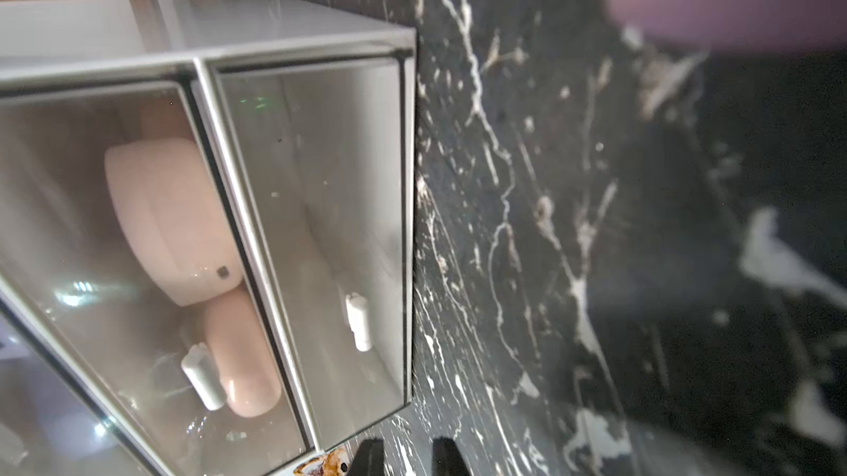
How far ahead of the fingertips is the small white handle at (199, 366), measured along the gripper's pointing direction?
15 millimeters
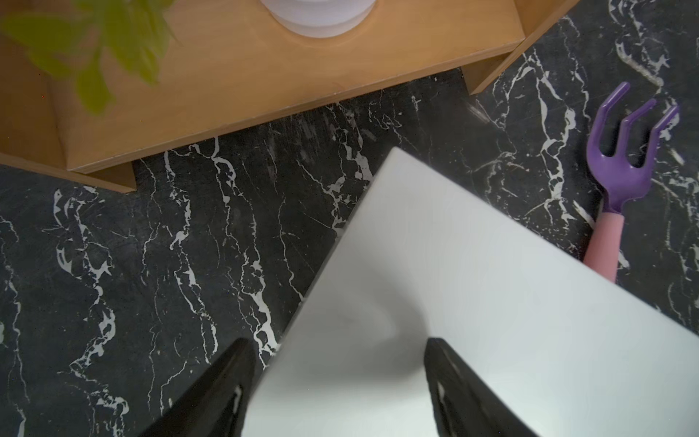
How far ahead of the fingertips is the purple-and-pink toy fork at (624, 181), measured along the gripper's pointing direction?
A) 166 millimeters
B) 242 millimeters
A
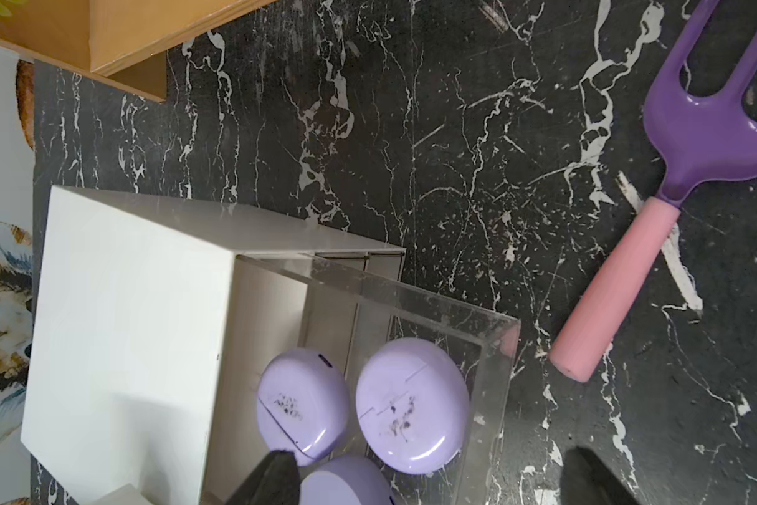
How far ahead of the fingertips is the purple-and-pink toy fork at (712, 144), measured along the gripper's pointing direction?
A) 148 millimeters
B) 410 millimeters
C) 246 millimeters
A
